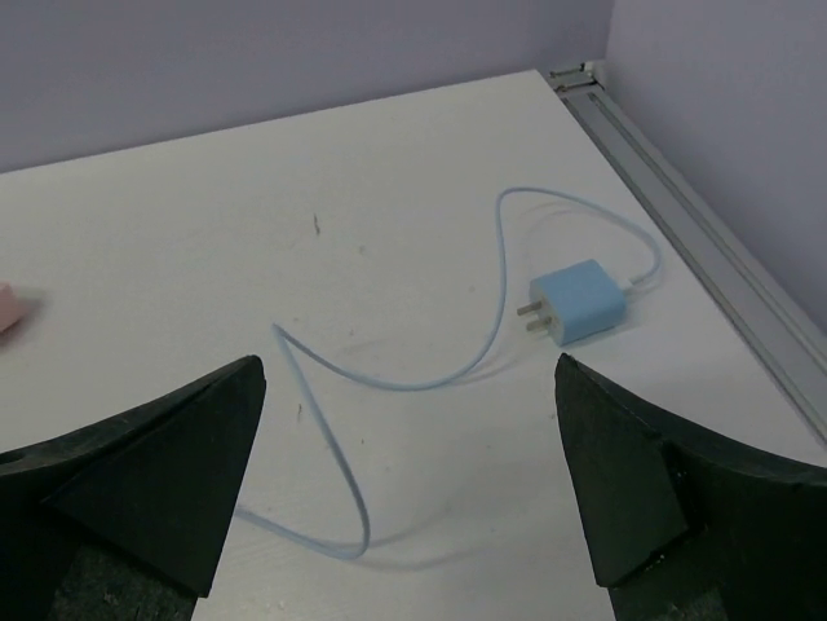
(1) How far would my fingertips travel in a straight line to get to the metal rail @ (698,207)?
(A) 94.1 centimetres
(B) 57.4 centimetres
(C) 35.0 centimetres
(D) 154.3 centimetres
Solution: (C)
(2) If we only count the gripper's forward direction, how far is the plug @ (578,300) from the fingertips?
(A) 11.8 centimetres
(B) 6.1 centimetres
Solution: (A)
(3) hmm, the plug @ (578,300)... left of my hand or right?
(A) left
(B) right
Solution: (B)
